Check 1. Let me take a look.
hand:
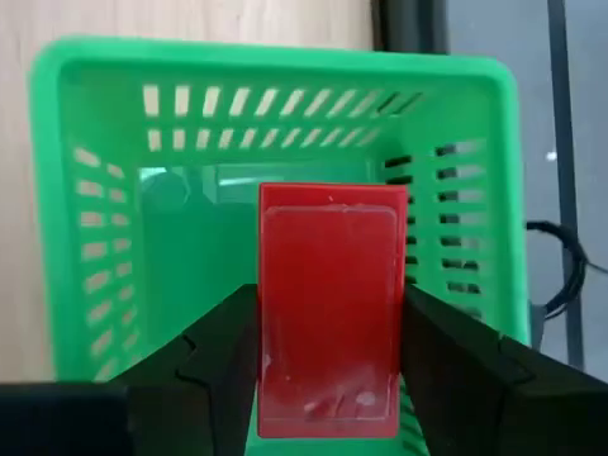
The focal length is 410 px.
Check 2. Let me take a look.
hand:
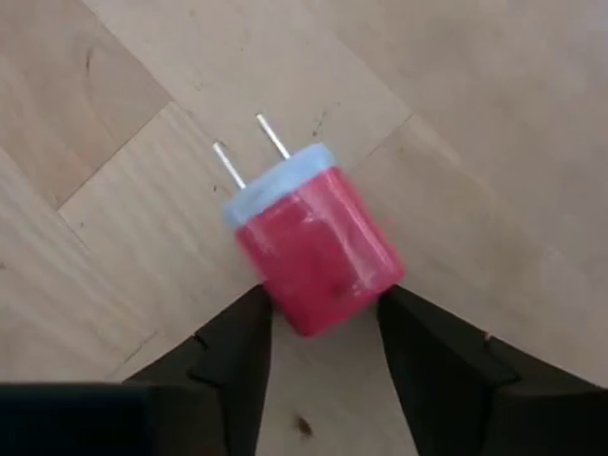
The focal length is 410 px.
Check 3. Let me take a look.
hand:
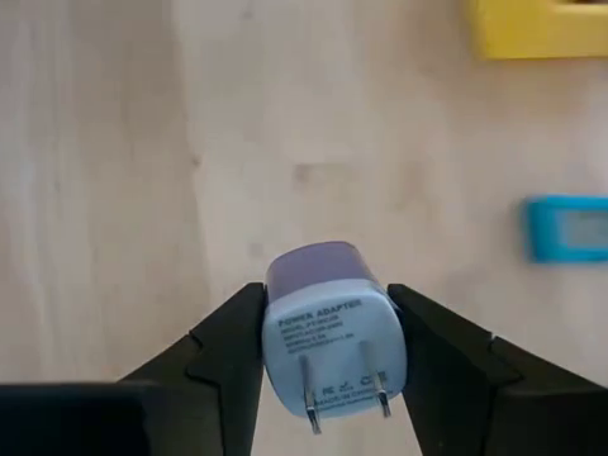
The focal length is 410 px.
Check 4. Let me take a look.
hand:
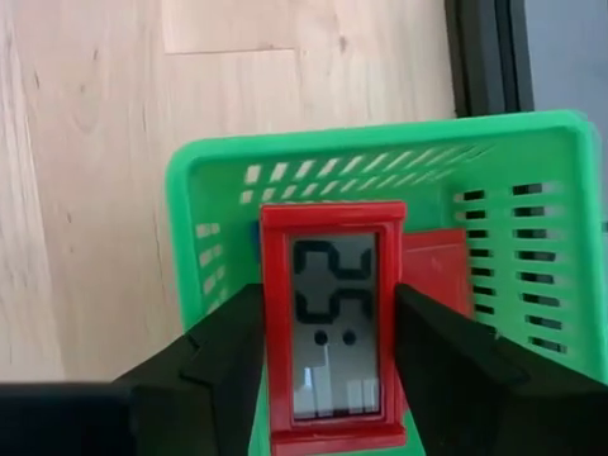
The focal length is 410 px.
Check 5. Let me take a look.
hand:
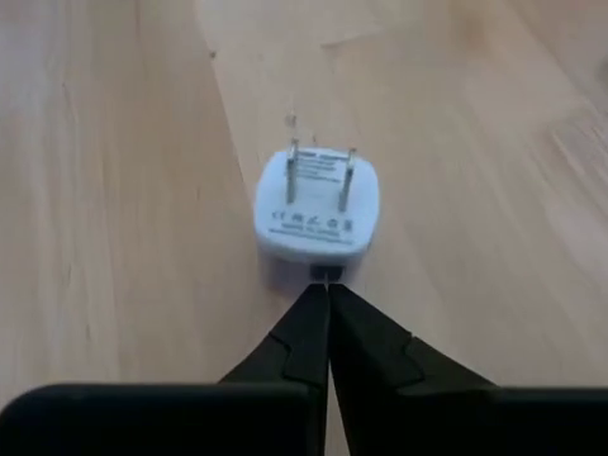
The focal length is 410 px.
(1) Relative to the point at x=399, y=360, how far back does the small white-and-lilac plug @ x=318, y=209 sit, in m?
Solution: 0.044
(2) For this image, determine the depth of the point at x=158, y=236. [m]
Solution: 0.132
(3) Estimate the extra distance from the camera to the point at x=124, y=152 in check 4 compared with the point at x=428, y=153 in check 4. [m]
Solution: 0.023
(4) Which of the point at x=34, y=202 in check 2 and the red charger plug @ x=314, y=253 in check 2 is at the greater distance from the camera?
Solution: point at x=34, y=202 in check 2
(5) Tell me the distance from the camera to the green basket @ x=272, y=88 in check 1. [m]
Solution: 0.097
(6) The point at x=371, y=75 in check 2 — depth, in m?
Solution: 0.119
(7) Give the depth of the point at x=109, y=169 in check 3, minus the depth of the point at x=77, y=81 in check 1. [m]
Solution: 0.096
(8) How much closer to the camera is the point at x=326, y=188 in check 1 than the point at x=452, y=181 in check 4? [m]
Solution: 0.067
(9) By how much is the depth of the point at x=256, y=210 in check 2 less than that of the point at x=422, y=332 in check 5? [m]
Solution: 0.034
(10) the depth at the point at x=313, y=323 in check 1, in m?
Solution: 0.092
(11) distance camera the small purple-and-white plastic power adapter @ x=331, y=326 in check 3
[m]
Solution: 0.085
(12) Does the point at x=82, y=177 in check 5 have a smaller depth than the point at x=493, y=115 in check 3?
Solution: yep
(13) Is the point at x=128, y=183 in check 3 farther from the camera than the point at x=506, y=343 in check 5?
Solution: yep
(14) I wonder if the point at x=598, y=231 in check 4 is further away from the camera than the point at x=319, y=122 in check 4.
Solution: nope
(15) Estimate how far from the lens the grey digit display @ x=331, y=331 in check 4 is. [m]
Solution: 0.101
